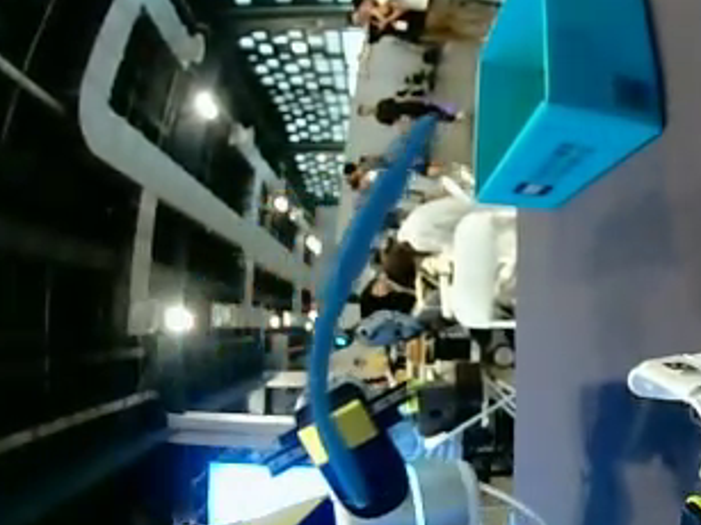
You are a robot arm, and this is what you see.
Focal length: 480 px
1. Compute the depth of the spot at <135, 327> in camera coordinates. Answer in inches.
It's roughly 237.2 inches from the lens.
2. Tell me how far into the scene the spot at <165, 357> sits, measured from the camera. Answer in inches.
The depth is 261.2 inches.
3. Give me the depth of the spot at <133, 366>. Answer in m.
It's about 5.917 metres away.
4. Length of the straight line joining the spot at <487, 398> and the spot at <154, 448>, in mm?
Somewhere around 5227 millimetres.
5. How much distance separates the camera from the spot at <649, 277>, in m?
Somewhere near 0.453 metres.
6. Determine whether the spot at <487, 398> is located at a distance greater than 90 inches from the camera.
Yes
